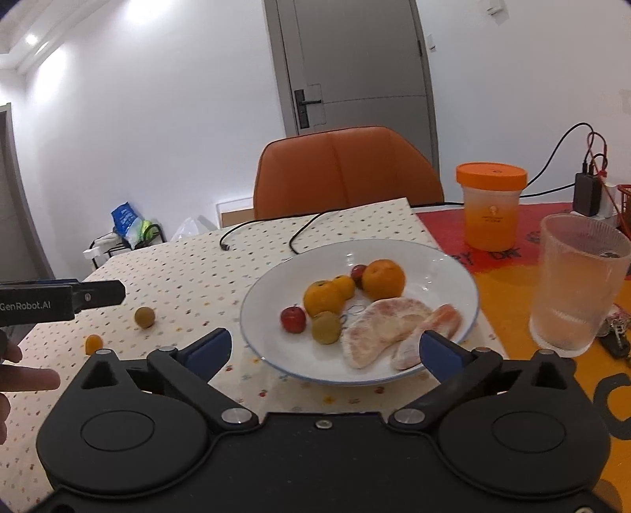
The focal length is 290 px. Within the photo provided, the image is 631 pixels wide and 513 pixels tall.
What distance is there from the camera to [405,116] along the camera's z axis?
5.025 ft

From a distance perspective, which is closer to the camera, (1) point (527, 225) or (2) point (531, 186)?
(1) point (527, 225)

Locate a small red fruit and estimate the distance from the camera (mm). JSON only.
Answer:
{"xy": [293, 319], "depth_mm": 256}

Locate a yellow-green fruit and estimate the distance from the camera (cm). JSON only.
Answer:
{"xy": [326, 326], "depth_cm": 23.5}

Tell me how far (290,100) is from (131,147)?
114.4 cm

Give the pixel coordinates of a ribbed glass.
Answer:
(578, 284)

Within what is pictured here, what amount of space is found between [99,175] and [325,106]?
67.51 inches

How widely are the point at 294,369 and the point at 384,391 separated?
0.067 m

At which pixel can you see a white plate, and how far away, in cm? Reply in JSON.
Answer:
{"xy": [454, 272], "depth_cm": 25.7}

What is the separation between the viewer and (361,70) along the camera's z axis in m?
1.423

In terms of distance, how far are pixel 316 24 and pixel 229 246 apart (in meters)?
1.563

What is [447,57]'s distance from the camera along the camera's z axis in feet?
3.668

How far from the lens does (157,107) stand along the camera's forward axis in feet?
4.905

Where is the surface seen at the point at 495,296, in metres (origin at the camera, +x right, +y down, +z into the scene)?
(0.181, 0.037, 0.272)

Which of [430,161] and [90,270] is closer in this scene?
[430,161]

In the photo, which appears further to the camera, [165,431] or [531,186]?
[531,186]

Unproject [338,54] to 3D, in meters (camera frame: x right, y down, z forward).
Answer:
(0.083, -1.172, 1.381)

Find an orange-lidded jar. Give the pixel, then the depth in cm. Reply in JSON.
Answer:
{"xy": [491, 205], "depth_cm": 32.4}

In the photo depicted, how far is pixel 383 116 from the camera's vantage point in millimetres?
1538

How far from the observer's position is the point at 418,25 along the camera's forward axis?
4.142ft

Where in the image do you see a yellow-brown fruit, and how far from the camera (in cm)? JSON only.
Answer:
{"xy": [144, 317], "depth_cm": 30.4}

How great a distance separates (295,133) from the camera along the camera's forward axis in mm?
1588

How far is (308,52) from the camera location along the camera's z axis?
1.377m
